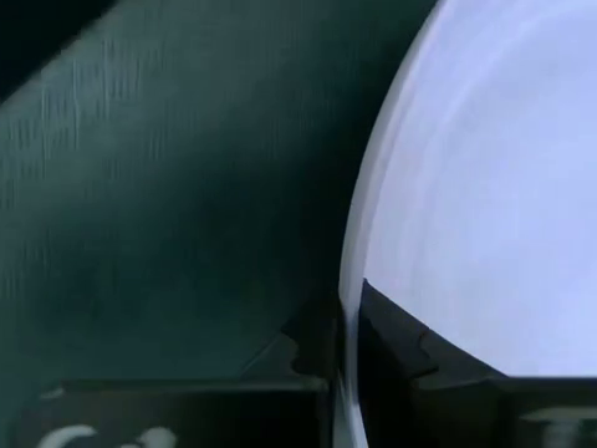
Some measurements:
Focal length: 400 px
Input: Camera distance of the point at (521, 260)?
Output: ~5.3 in
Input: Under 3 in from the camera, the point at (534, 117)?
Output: no
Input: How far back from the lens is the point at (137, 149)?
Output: ~4.8 in
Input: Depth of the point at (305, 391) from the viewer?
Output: ~1.4 in
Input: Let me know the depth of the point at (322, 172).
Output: ~5.5 in
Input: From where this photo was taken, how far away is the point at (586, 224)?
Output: ~5.6 in
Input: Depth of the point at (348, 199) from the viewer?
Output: ~5.6 in
